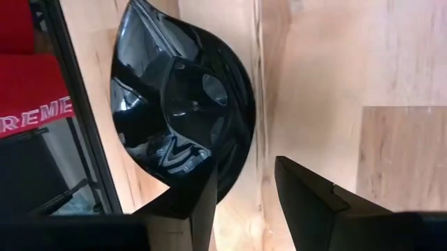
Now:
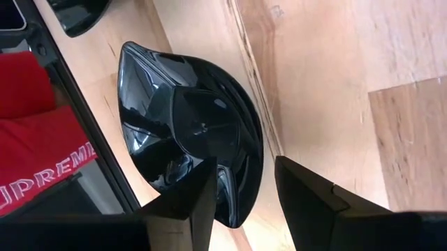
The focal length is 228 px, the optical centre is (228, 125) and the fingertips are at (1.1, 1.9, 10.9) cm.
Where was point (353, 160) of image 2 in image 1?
[332, 168]
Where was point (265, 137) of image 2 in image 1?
[255, 129]
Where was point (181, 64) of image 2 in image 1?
[185, 34]
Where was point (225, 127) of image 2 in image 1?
[218, 110]
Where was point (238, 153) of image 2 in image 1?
[226, 139]
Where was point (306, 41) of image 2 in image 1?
[318, 42]
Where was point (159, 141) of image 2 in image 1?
[148, 108]
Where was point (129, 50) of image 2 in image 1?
[136, 5]
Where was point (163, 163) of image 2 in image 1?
[147, 132]
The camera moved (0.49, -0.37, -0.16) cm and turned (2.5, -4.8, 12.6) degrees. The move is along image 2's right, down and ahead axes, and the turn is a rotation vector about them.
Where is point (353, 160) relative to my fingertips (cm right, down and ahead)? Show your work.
Match in image 1: (332, 168)
Lens distortion: small
Without the rotation = (332, 168) rotated by (-2.5, 4.8, -12.6) degrees = (365, 153)
Disparity in x = 365 - 353 = 12 px
Pixels from centre = 365 - 228 = 137 px
Depth = (focal length × move right - pixels from centre × move ahead) / disparity = (228 × 0.49 - 137 × (-0.16)) / 12 = (111.72 - (-21.92)) / 12 = 133.64 / 12 = 11.1 cm
Right of the camera = (x - centre x) × depth / focal length = (353 - 228) × 11.1 / 228 = 6.1 cm
Down from the camera = (y - centre y) × depth / focal length = (160 - 125) × 11.1 / 228 = 1.7 cm
From the fingertips = (right, down, depth) - fingertips = (6.1, 1.7, 11.1) - (1.1, 1.9, 10.9) = (5.0, -0.2, 0.2) cm
Would the fingertips close on that exact spot? no
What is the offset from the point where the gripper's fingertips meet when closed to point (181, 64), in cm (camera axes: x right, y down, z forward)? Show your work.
Match in image 1: (185, 34)
Lens distortion: small
Without the rotation = (185, 34) rotated by (-2.5, 4.8, -12.6) degrees = (188, 56)
Disparity in y = 56 - 64 = -8 px, too small to triangulate
Estimated depth ≈ 10.5 cm
Right of the camera = (x - centre x) × depth / focal length = (181 - 228) × 10.5 / 228 = -2.2 cm
Down from the camera = (y - centre y) × depth / focal length = (64 - 125) × 10.5 / 228 = -2.8 cm
From the fingertips = (right, down, depth) - fingertips = (-2.2, -2.8, 10.5) - (1.1, 1.9, 10.9) = (-3.3, -4.7, -0.4) cm
Would the fingertips close on that exact spot? no
